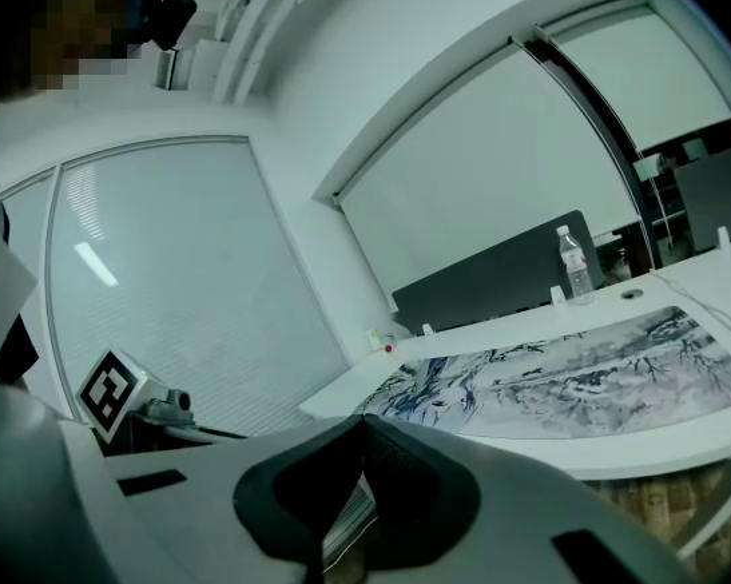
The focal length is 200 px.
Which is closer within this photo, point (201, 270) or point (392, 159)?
point (201, 270)

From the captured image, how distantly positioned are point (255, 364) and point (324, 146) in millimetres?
1186

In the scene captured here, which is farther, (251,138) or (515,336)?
(251,138)

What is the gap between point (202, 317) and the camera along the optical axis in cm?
68.0

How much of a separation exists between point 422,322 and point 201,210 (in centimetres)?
119.4

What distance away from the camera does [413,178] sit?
2.990 ft

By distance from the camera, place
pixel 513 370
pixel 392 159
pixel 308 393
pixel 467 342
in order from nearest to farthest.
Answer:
1. pixel 513 370
2. pixel 467 342
3. pixel 308 393
4. pixel 392 159

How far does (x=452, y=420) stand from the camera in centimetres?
31.2

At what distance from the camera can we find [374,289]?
1252 millimetres

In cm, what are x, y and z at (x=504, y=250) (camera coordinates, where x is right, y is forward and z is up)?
(45.5, 59.0, 14.5)

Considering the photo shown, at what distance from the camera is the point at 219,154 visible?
941mm

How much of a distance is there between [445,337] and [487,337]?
8.09 inches

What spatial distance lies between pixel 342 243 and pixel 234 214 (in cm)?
62.5

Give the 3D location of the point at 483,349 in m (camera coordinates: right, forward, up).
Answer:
(0.337, 0.515, -0.159)

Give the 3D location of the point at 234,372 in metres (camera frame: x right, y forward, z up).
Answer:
(-0.525, 0.684, -0.310)

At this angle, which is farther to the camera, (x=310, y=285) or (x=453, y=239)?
(x=310, y=285)

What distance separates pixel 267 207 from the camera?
1034 mm

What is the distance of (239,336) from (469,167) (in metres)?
1.184

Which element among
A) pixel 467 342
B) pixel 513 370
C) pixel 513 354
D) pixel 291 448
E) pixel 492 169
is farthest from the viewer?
pixel 492 169

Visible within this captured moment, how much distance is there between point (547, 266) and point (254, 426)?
3.936 feet

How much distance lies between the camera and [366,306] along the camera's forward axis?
116.9 cm

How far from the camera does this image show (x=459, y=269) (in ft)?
2.350

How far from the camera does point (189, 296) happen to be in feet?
2.202
